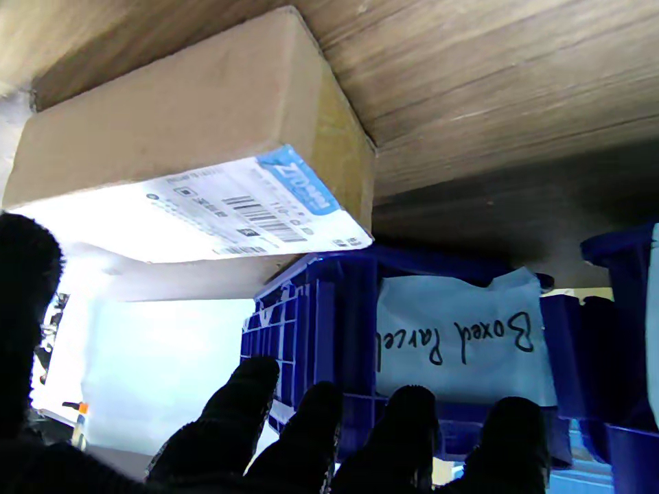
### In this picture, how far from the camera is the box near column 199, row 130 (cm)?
Maybe 10.0 cm.

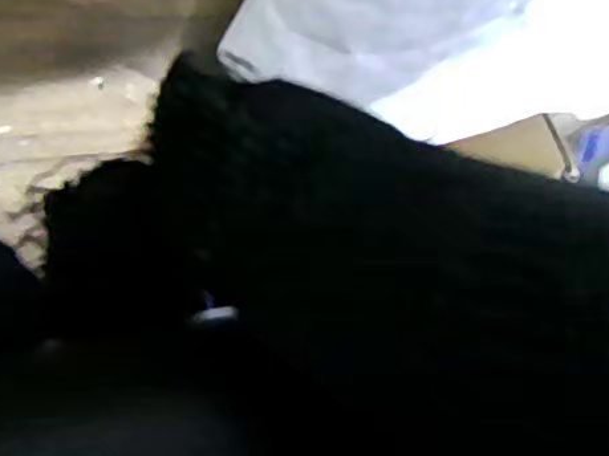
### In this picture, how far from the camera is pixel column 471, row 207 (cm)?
Maybe 7.8 cm.

